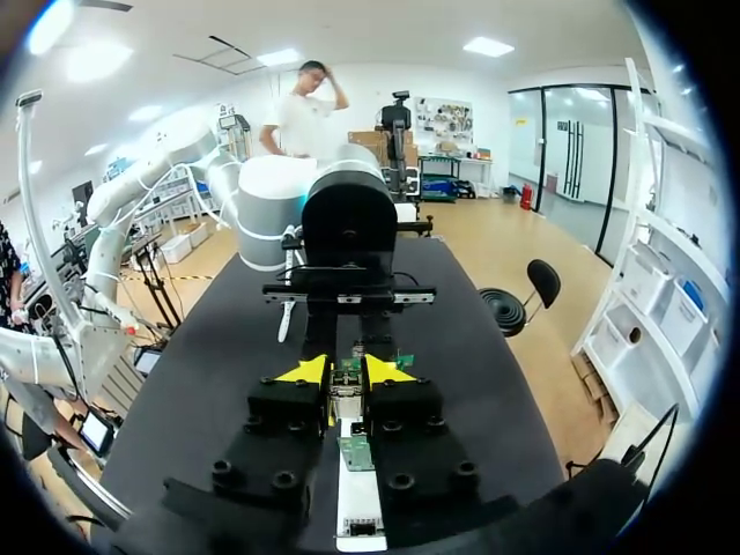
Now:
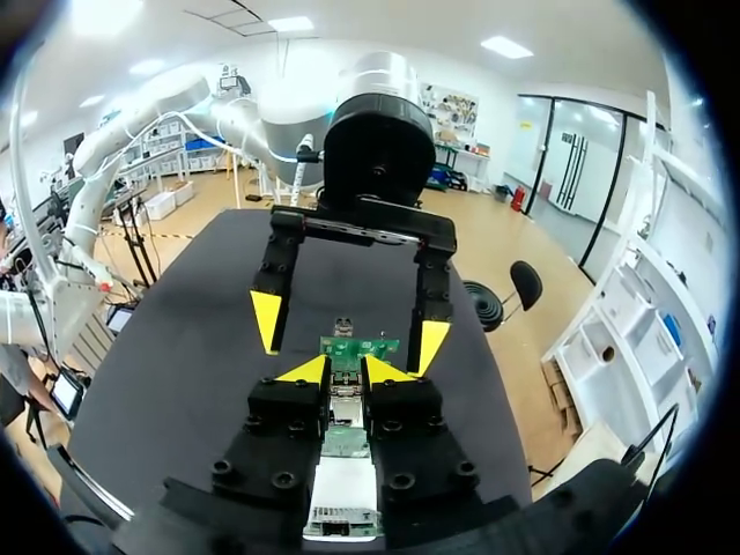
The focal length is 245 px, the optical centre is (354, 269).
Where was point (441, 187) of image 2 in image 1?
[450, 199]
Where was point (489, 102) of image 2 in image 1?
[482, 105]
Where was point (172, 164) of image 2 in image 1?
[183, 207]
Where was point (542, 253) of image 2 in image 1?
[558, 247]
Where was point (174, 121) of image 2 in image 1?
[180, 168]
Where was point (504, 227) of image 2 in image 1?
[517, 228]
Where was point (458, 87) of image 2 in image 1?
[450, 95]
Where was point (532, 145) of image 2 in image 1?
[530, 140]
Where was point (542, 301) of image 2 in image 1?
[563, 295]
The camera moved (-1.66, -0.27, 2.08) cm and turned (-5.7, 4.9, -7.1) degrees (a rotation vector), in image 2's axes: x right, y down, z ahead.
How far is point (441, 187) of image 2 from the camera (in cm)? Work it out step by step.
Match in image 1: (450, 199)
Lens distortion: too large to triangulate
Depth by eye ≈ 349.5 cm
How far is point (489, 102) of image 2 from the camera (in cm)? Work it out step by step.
Match in image 1: (482, 105)
Lens distortion: too large to triangulate
Depth by eye ≈ 302.0 cm
